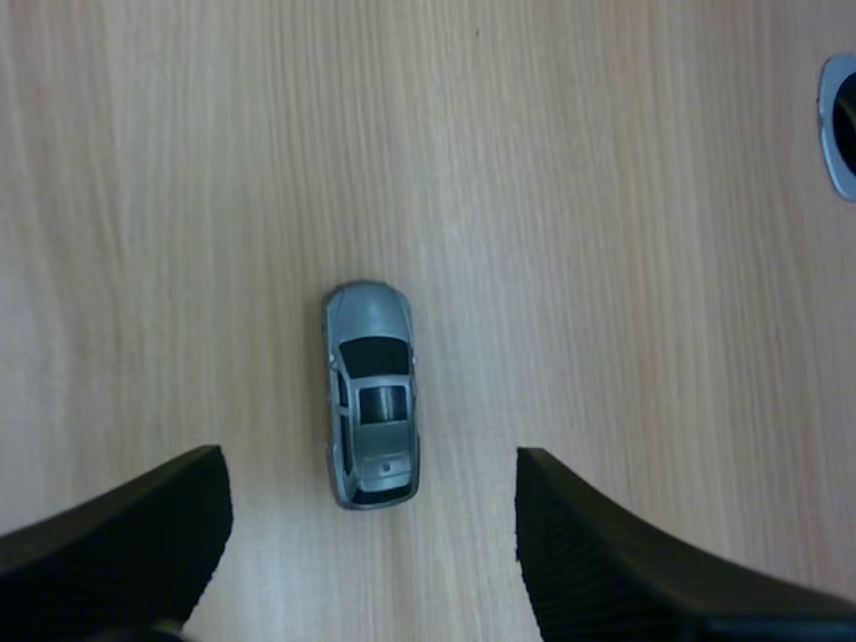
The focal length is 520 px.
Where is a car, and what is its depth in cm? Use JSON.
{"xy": [371, 396], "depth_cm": 14.8}
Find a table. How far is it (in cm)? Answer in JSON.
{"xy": [601, 199], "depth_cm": 19.9}
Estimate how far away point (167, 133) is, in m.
0.15
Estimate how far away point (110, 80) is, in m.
0.15
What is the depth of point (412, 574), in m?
0.17
